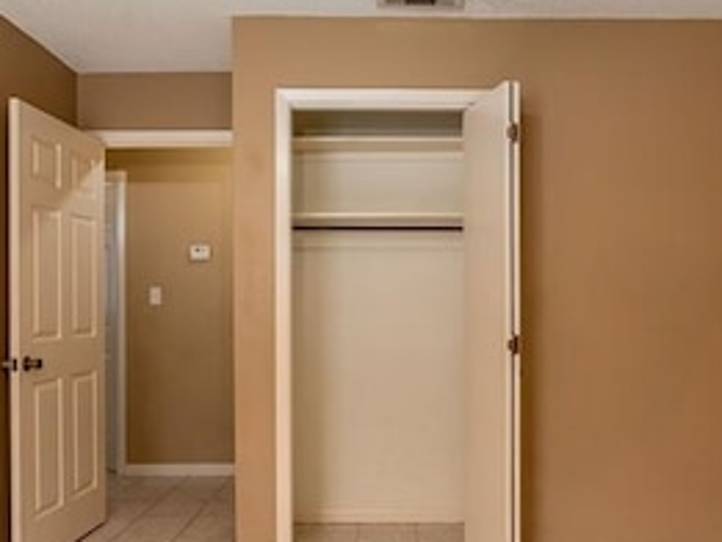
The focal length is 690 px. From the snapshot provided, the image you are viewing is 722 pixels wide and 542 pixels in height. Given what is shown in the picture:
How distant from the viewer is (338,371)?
3.78 meters

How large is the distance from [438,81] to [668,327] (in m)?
1.48

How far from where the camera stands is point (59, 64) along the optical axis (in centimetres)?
372

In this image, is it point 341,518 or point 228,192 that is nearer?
point 341,518

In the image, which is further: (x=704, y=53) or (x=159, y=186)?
(x=159, y=186)

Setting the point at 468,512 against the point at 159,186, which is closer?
the point at 468,512

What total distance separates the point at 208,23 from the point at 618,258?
6.88 ft

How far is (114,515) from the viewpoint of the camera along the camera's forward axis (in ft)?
13.0

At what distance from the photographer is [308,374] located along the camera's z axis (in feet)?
12.4

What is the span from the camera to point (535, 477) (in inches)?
117

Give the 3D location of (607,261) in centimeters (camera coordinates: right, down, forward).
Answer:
(110, -3, 300)

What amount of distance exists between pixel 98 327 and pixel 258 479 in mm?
1354

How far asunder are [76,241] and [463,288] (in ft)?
6.35

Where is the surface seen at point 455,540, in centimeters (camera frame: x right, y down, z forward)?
(49, 137, 340)

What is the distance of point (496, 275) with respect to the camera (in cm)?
276

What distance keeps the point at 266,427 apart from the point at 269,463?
158 mm

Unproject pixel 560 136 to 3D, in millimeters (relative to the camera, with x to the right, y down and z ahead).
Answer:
(889, -577, 3039)

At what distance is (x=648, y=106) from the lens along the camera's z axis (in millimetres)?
3034

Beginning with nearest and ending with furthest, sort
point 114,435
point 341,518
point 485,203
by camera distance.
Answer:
point 485,203, point 341,518, point 114,435

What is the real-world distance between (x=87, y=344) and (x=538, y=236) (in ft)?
7.61

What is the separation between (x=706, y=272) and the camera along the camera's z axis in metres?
2.97

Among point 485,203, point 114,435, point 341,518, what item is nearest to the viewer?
point 485,203

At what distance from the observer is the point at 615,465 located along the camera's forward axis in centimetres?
295
